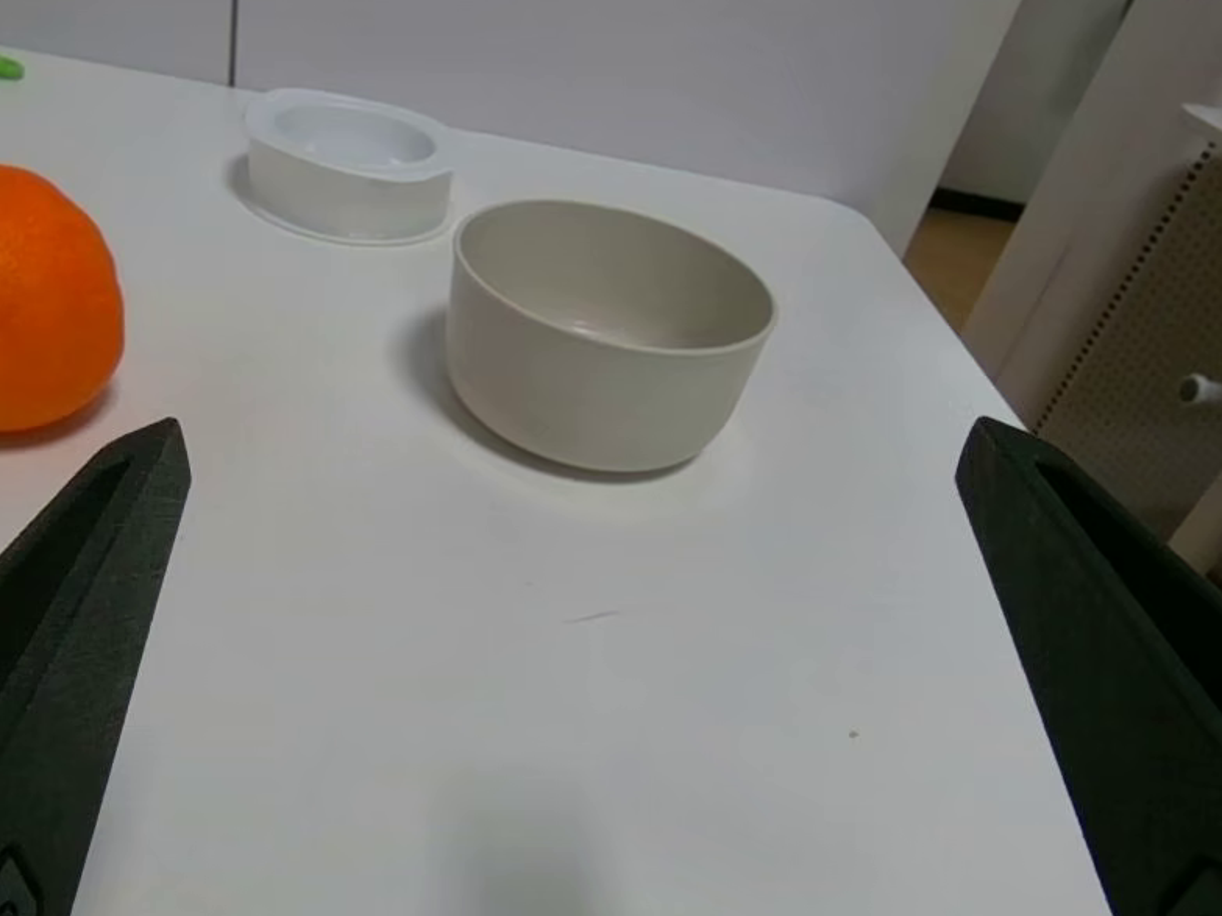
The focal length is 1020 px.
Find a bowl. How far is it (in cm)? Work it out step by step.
Pixel: (589, 381)
Opposite edges: (450, 301), (748, 375)
Apparent size = √((748 - 450)² + (375 - 301)²) = 307 px
Physical size ≈ 10.1 cm
Depth = focal length × physical size / apparent size = 1020 × 10.1 / 307 = 33.6 cm
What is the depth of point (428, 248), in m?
0.482
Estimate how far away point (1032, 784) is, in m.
0.269
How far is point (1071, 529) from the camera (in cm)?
10.2
